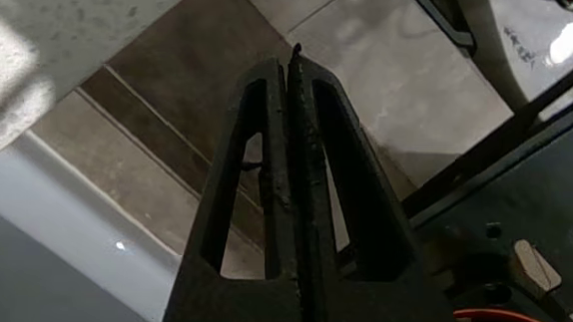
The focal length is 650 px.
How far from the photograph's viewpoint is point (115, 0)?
0.20 metres

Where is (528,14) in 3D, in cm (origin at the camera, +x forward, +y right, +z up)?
(91.3, 33.3, 20.5)

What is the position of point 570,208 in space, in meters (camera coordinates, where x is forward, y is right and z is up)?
(0.275, 0.114, -0.019)

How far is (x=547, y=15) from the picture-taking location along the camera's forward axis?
90.7 cm

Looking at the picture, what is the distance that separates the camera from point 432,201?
0.29 m

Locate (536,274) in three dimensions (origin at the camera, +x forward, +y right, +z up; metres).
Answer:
(0.296, 0.108, -0.049)

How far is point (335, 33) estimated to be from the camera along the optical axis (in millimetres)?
1089

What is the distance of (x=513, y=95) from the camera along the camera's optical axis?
1.00m

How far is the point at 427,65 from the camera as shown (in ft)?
3.71

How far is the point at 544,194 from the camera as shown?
0.27 meters

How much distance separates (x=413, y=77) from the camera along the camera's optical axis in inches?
44.86

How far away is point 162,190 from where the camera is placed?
591mm
